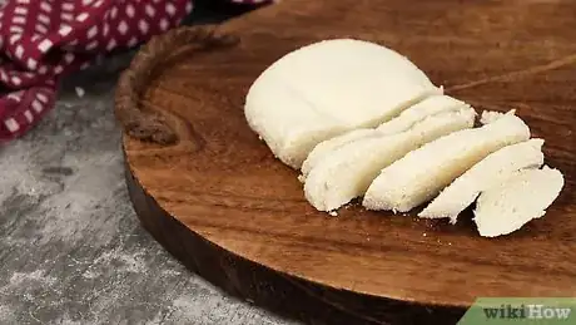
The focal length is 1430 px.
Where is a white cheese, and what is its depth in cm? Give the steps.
Position in the image: (329, 94)
Edges: (247, 119), (422, 72)
Apparent span = √((422 - 247)² + (119 - 72)²) = 181 px
True span ≈ 9.5 cm
Depth = focal length × true span / apparent span = 1430 × 9.5 / 181 = 75.1 cm
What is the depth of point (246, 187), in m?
0.731
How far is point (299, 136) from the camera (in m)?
0.723
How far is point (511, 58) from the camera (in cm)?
83.9
